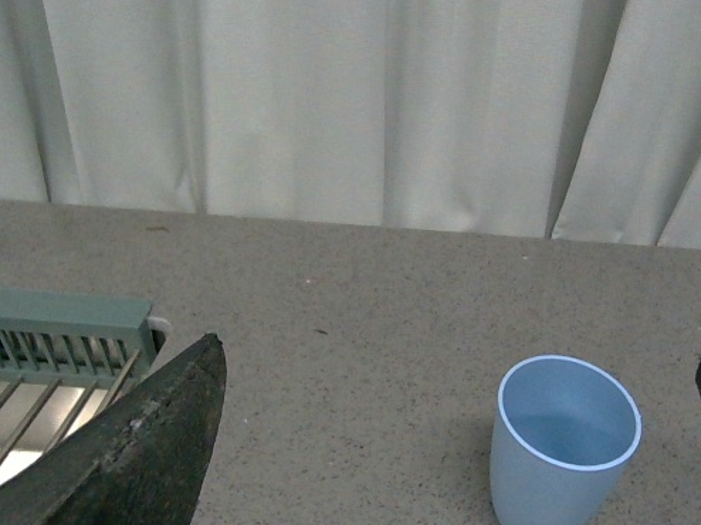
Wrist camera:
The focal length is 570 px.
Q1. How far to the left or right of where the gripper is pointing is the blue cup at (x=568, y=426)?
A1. right by 96mm

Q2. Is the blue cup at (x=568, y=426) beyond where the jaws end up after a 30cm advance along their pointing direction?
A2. nope

